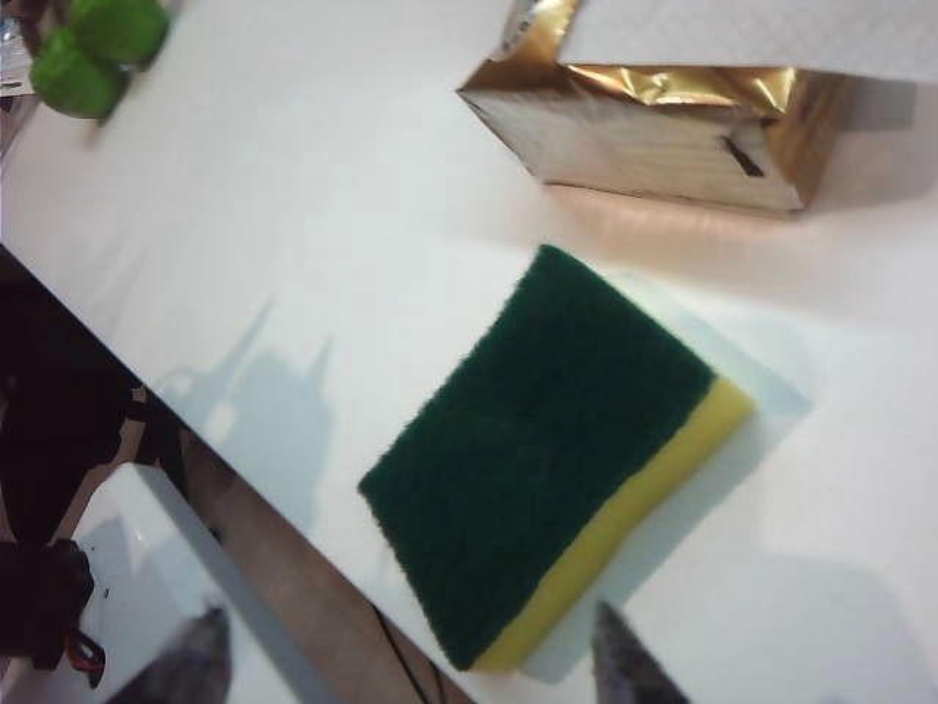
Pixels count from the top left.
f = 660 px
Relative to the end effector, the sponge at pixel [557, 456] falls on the right.
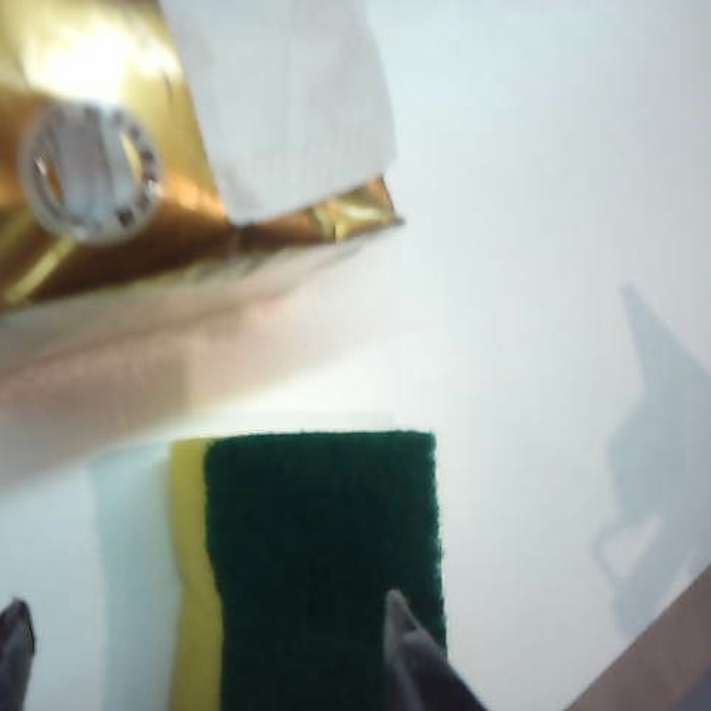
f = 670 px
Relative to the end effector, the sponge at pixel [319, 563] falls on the right.
